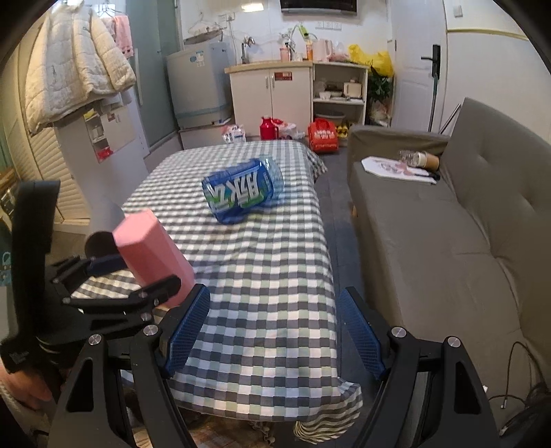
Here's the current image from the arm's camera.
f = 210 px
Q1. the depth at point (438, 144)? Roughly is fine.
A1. 30 inches

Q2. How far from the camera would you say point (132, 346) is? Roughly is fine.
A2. 2 inches

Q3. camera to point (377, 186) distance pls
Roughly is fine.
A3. 29 inches

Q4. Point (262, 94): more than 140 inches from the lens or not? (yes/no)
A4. no

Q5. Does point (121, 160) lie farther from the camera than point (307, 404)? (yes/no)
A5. yes

